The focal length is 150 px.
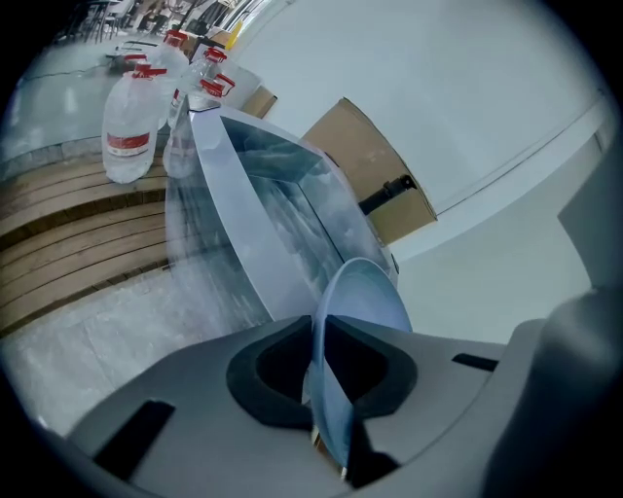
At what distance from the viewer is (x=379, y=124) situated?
433mm

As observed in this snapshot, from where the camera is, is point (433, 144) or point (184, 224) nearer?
point (184, 224)

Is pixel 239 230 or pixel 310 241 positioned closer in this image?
pixel 239 230

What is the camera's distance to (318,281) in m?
0.348

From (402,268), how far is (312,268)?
25.03 inches

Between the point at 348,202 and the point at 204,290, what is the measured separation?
40.4 centimetres

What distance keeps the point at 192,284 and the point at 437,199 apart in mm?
680

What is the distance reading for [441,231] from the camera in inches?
16.71

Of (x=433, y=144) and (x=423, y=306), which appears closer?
(x=433, y=144)

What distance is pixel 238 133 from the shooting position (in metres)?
0.202

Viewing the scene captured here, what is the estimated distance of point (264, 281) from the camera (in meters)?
0.110

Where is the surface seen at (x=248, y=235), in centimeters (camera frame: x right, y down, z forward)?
(-5.4, -0.9, 11.7)

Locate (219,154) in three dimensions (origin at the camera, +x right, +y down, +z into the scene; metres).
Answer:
(-0.101, -0.099, 0.127)

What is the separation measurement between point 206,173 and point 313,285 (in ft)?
0.948

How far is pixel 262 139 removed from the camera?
9.60 inches

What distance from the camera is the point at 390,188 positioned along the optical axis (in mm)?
382

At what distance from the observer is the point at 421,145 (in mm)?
390
